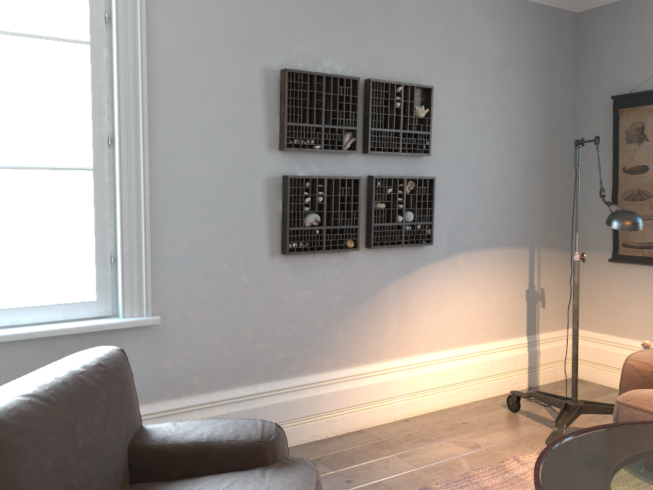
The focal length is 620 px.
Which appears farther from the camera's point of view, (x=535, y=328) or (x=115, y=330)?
(x=535, y=328)

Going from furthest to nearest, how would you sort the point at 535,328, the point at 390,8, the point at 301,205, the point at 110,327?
the point at 535,328 → the point at 390,8 → the point at 301,205 → the point at 110,327

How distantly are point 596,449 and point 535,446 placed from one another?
1.34 meters

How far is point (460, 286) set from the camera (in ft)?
13.1

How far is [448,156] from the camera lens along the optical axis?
12.7 feet

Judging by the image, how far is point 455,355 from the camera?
397cm

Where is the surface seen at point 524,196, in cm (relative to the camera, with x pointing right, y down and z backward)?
(136, -33, -428)

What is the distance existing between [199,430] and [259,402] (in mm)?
1130

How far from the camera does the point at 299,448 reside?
3306 mm

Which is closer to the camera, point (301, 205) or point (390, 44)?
point (301, 205)

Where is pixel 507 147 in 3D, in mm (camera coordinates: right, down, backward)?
(1213, -654, -4165)

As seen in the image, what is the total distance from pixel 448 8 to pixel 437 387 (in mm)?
2340

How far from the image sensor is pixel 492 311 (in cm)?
417

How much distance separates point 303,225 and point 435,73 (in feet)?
4.38

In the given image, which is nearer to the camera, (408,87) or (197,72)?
(197,72)

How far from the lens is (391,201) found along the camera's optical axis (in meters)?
3.56

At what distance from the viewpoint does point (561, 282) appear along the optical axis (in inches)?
179

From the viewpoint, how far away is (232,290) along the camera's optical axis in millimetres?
3136

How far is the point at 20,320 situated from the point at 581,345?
371cm

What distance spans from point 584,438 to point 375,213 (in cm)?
171

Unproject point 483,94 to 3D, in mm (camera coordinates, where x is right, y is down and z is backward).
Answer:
(1019, -977, -4017)

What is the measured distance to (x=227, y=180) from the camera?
3085mm

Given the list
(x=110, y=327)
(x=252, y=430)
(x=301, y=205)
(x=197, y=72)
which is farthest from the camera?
(x=301, y=205)
